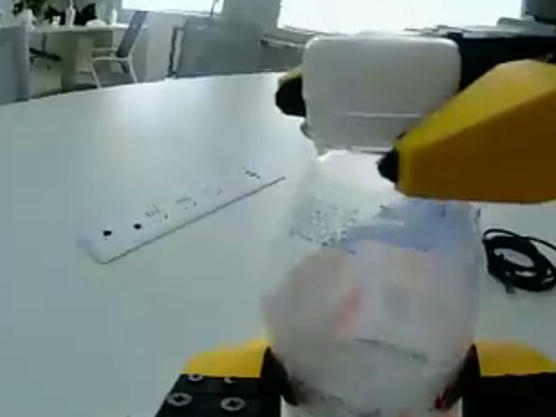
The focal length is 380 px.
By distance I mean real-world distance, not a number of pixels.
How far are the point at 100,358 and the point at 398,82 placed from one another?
0.827ft

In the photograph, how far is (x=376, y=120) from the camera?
0.219 feet

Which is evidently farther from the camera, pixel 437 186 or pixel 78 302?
pixel 78 302

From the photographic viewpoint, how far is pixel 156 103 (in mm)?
790

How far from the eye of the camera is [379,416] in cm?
8.3

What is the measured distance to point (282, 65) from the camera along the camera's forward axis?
234.9 cm

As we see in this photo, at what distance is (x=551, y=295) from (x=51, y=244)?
1.689 ft

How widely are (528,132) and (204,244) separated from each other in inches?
13.20

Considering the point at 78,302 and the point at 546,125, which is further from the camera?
the point at 78,302

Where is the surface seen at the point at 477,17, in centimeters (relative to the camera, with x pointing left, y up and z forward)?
(-121.8, 122.4, 194.1)

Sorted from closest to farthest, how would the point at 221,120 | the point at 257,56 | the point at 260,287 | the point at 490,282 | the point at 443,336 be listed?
the point at 443,336 → the point at 260,287 → the point at 490,282 → the point at 221,120 → the point at 257,56

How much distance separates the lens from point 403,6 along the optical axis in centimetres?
218.8

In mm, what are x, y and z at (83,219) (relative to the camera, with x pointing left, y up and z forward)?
(209, -15, 367)

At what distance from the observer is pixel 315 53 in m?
0.069

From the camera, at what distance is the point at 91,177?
0.446 meters

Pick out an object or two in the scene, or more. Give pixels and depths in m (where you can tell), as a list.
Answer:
- white power strip [181, 212]: 0.409 m
- coiled black cable [526, 260]

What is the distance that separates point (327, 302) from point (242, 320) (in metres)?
0.215

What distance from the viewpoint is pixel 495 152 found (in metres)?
0.055
